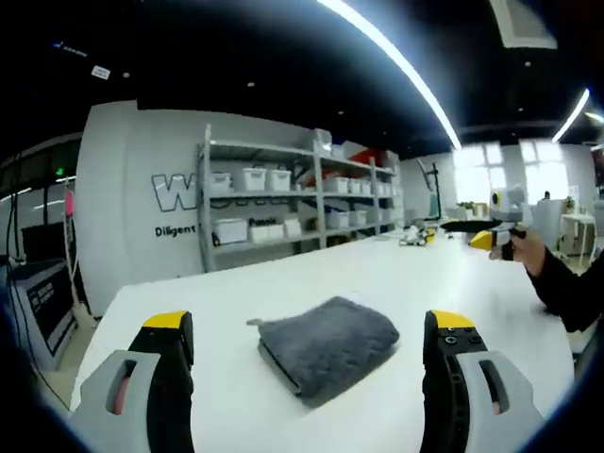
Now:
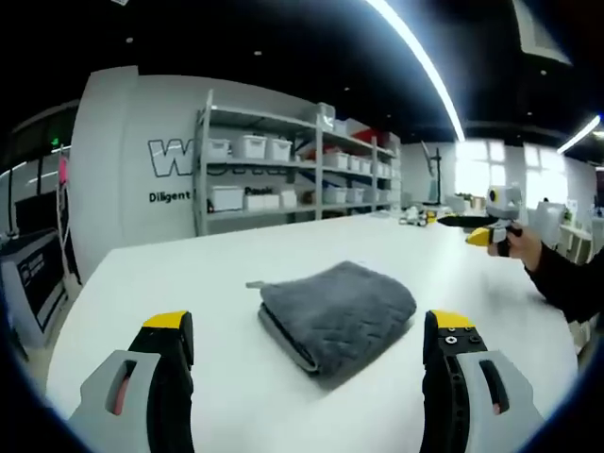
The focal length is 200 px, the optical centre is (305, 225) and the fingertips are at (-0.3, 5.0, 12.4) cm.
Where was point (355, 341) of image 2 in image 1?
[333, 368]
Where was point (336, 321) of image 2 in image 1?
[319, 352]
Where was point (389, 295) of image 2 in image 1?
[370, 327]
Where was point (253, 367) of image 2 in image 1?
[251, 391]
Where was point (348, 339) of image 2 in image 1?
[327, 367]
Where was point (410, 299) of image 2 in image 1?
[391, 329]
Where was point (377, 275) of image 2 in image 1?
[362, 308]
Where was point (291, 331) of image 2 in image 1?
[281, 362]
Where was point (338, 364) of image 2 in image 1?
[317, 388]
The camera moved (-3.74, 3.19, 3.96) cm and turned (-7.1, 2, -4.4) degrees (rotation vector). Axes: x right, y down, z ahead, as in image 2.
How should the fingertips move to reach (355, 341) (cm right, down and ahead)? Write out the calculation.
In image 1: (333, 368)
Lens distortion: too large to triangulate
Estimated depth ~ 18.3 cm
Right of the camera ~ 5.3 cm
Down from the camera ~ 12.3 cm
From the fingertips = (right, down, depth) - fingertips = (5.3, 12.3, 18.3) - (-0.3, 5.0, 12.4) = (5.6, 7.3, 5.9) cm
Would the fingertips close on that exact spot? no
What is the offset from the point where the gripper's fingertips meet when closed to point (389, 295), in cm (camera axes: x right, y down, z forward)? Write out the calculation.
In image 1: (370, 327)
Lens distortion: large, but it mostly cancels out here
Corrected for the turn = (370, 327) rotated by (7.1, -2, 4.4) degrees = (353, 301)
Shift in x = 353 - 389 = -36 px
Pixels from centre = 353 - 305 = 48 px
Depth = (focal length * move right - pixels from centre * move ahead) / shift = (200 * (-3.74) - 48 * 3.96) / (-36) = (-748 - 190.08) / (-36) = -938.08 / (-36) = 26.1 cm
Right of the camera ~ 12.1 cm
Down from the camera ~ 10.2 cm
From the fingertips = (right, down, depth) - fingertips = (12.1, 10.2, 26.1) - (-0.3, 5.0, 12.4) = (12.4, 5.2, 13.7) cm
Would the fingertips close on that exact spot? no
